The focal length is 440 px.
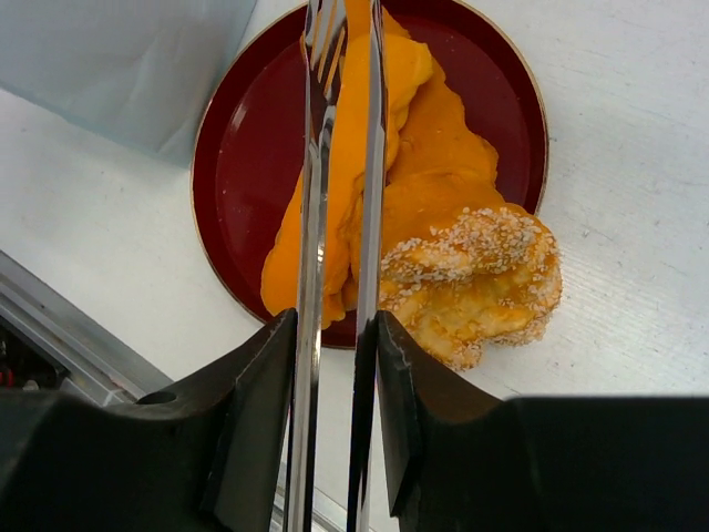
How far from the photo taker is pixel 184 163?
0.42 m

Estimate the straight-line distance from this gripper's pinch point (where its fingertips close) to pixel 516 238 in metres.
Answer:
0.12

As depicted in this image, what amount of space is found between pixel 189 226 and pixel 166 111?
10.9cm

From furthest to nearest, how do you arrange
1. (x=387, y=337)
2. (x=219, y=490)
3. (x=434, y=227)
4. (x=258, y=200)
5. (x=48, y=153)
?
1. (x=48, y=153)
2. (x=258, y=200)
3. (x=434, y=227)
4. (x=387, y=337)
5. (x=219, y=490)

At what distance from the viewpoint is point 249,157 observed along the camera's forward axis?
1.342ft

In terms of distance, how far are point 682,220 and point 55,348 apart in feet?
1.96

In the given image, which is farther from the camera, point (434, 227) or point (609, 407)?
point (434, 227)

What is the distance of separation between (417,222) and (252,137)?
9.31 inches

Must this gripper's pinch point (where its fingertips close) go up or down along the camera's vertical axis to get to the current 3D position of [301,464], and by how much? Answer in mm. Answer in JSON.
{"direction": "down", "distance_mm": 38}

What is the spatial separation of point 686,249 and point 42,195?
62.1 cm

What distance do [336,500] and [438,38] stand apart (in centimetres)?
39.8

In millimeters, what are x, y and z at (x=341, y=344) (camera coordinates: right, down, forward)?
(-10, 56, 342)

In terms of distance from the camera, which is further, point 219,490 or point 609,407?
point 219,490

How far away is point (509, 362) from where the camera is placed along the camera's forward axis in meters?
0.33

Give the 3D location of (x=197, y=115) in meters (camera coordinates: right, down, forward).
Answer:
(-0.146, -0.145, 0.400)

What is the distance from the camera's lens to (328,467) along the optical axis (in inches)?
14.39

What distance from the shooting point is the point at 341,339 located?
0.35 metres

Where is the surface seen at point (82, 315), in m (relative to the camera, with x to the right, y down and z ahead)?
(-0.292, 0.046, 0.461)

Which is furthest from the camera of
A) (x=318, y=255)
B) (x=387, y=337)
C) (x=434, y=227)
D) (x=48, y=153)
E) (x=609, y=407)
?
(x=48, y=153)

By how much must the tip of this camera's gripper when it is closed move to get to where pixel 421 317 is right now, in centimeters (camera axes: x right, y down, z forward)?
(4.4, 0.9, 10.0)

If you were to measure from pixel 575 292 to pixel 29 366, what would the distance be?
1.784 feet

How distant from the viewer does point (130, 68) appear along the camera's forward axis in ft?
1.05

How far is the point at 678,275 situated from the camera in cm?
30.2

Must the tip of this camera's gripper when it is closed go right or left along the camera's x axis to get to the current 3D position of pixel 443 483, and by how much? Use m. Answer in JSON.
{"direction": "right", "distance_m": 0.018}

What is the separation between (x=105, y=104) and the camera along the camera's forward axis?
32.0 cm

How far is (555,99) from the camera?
13.22 inches

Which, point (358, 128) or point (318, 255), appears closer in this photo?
point (318, 255)
